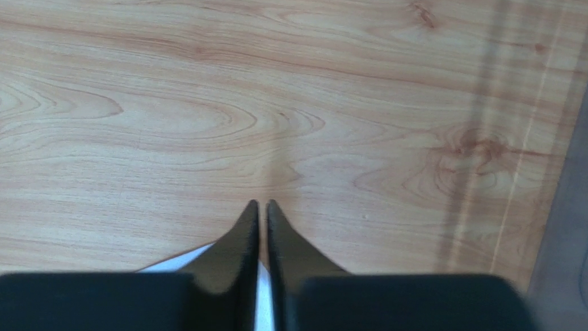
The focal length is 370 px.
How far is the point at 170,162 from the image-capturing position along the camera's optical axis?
0.549ft

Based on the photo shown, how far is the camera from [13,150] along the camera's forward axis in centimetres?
15.8

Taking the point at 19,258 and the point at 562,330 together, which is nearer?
the point at 19,258

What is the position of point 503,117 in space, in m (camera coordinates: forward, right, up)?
(0.180, 0.099, 0.023)

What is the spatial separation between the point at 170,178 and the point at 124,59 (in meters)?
0.06

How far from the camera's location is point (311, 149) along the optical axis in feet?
0.57

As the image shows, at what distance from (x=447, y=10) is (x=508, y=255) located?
0.410 feet

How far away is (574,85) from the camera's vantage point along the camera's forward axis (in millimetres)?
181

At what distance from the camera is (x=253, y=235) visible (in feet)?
0.35

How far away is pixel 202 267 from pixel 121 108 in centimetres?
11.2

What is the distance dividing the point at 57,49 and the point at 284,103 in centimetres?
10.4

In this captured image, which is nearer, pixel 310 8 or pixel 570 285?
pixel 310 8

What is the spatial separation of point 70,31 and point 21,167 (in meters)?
0.07

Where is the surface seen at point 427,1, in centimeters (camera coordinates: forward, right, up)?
(16.6, 5.9, 7.3)

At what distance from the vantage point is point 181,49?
0.16 meters

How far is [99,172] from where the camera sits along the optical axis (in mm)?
165

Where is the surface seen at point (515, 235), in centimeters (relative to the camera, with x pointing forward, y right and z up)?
(19.3, 11.1, -3.5)

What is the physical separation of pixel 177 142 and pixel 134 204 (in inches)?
1.46

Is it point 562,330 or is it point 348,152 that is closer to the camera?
point 348,152

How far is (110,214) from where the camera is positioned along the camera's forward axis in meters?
0.17

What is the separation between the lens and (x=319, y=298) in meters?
0.03
